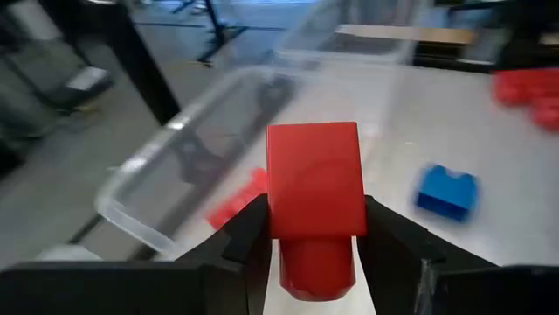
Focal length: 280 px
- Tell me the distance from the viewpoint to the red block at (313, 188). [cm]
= 9.3
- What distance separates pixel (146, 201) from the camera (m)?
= 0.325
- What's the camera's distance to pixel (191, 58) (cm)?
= 246.3
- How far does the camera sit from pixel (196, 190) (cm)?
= 42.0
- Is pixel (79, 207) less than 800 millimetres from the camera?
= No
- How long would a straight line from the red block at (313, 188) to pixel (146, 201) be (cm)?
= 28.8
